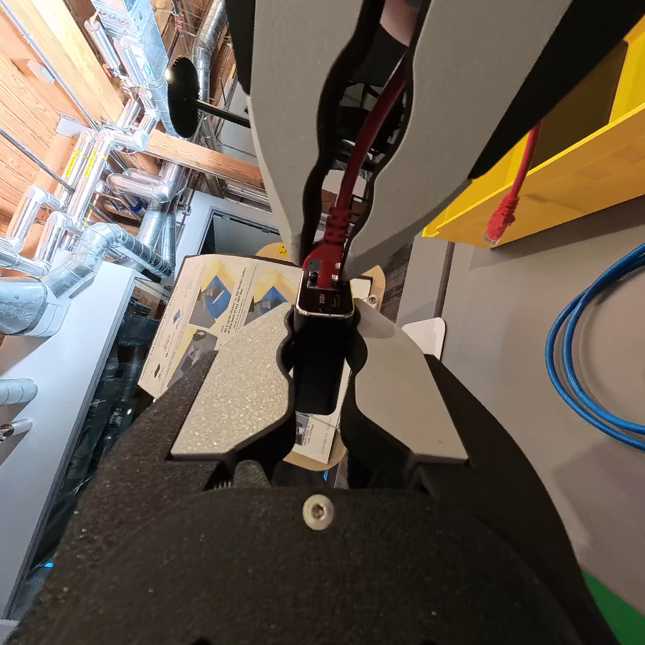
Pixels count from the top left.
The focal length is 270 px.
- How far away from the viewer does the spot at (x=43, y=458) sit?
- about 224.6 cm
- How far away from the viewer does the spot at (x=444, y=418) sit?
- about 7.2 cm
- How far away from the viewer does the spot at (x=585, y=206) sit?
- about 25.9 cm
